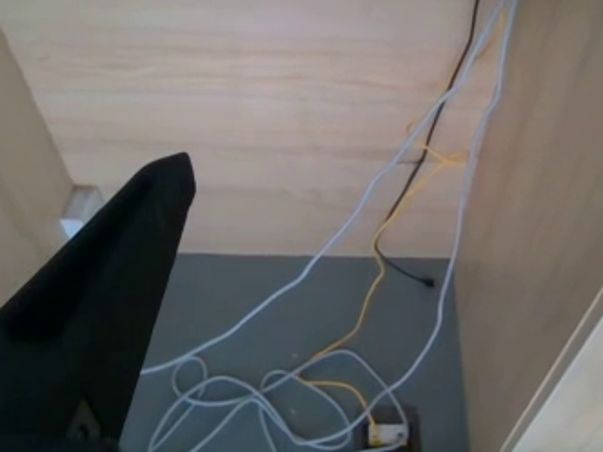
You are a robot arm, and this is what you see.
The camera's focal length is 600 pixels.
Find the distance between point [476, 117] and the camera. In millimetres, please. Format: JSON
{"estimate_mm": 962}
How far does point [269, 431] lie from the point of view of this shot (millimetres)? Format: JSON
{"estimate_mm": 1104}
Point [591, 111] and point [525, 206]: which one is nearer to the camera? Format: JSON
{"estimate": "point [591, 111]"}
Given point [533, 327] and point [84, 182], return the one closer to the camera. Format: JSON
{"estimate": "point [533, 327]"}
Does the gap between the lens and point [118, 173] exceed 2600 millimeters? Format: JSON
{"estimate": false}
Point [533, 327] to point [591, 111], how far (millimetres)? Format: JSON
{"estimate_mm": 281}
